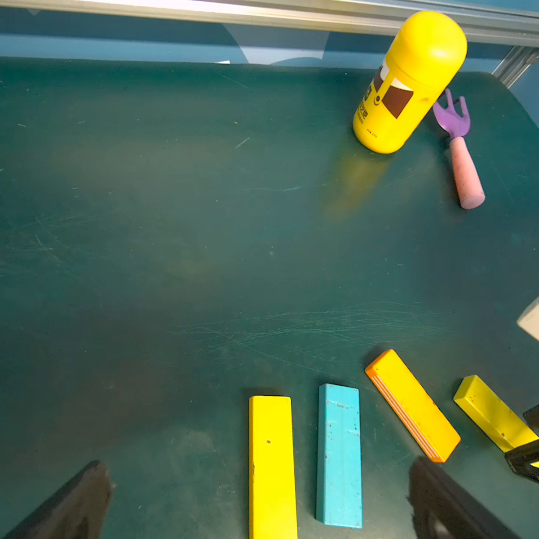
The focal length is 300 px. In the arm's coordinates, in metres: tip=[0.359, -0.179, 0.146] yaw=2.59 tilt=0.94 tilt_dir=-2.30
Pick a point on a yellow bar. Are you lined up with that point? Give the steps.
Yellow bar: pixel (394, 380)
Where the gripper would land if lowered straight down: (215, 448)
Gap right in the image ≈ 0.142 m
Gap up in the image ≈ 0.045 m
Image right, in the arm's axes = (cos(yaw), sin(yaw)) = (cos(2.59), sin(2.59)) = (-0.852, 0.524)
Image up, in the arm's axes = (-sin(yaw), cos(yaw)) = (-0.524, -0.852)
Move = gap right × image right + gap up × image up = 0.142 × (-0.852, 0.524) + 0.045 × (-0.524, -0.852) = (-0.145, 0.036) m
New position = tip + move = (0.359, -0.179) + (-0.145, 0.036) = (0.214, -0.143) m
Length of the move = √((-0.145)² + 0.036²) = 0.149 m
Lined up (within 0.02 m)? 0.149 ≥ 0.02, so no
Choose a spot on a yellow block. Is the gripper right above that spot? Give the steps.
Yellow block: pixel (271, 444)
Where the gripper would land if lowered straight down: (215, 448)
Gap right in the image ≈ 0.038 m
Gap up in the image ≈ 0.002 m
Image right, in the arm's axes = (cos(yaw), sin(yaw)) = (cos(2.59), sin(2.59)) = (-0.852, 0.524)
Image up, in the arm's axes = (-sin(yaw), cos(yaw)) = (-0.524, -0.852)
Move = gap right × image right + gap up × image up = 0.038 × (-0.852, 0.524) + 0.002 × (-0.524, -0.852) = (-0.033, 0.018) m
New position = tip + move = (0.359, -0.179) + (-0.033, 0.018) = (0.326, -0.161) m
Length of the move = √((-0.033)² + 0.018²) = 0.038 m
Lined up (within 0.02 m)? 0.038 ≥ 0.02, so no
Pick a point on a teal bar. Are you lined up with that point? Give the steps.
Teal bar: pixel (340, 476)
Where the gripper would land if lowered straight down: (215, 448)
Gap right in the image ≈ 0.086 m
Gap up in the image ≈ -0.016 m
Image right, in the arm's axes = (cos(yaw), sin(yaw)) = (cos(2.59), sin(2.59)) = (-0.852, 0.524)
Image up, in the arm's axes = (-sin(yaw), cos(yaw)) = (-0.524, -0.852)
Move = gap right × image right + gap up × image up = 0.086 × (-0.852, 0.524) + (-0.016) × (-0.524, -0.852) = (-0.065, 0.059) m
New position = tip + move = (0.359, -0.179) + (-0.065, 0.059) = (0.294, -0.120) m
Length of the move = √((-0.065)² + 0.059²) = 0.088 m
Lined up (within 0.02 m)? 0.088 ≥ 0.02, so no
